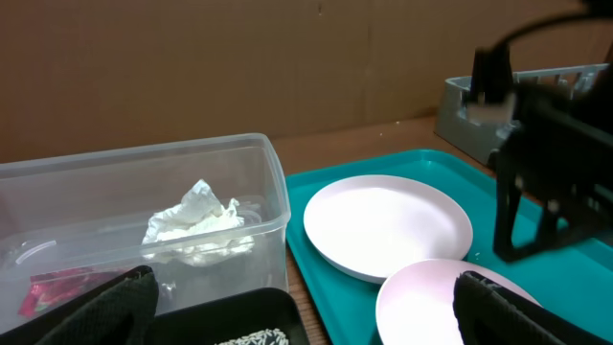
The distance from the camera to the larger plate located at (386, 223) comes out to 371 millimeters.
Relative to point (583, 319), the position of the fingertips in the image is higher.
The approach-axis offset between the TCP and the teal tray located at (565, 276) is 154 millimeters.
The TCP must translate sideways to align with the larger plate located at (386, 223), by 94 millimeters right.
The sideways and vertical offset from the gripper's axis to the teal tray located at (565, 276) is 250 millimeters right and 148 millimeters down.
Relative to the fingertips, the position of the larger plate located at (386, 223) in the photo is higher.
